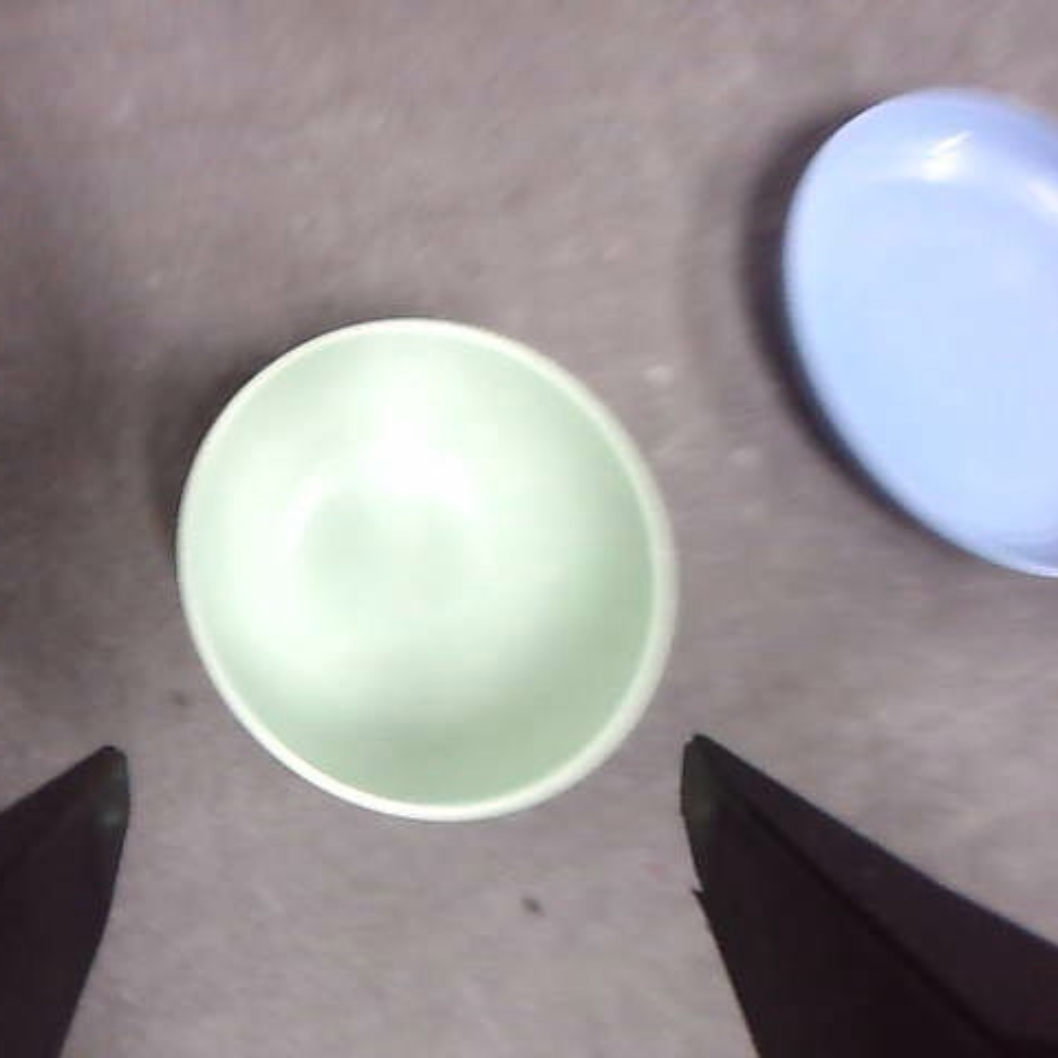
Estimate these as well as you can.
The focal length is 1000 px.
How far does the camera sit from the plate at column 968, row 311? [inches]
Its depth is about 15.9 inches.
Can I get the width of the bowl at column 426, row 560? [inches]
5.5 inches wide.
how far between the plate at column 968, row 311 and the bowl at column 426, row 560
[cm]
~25.2 centimeters
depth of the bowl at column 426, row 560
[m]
0.322 meters from the camera.
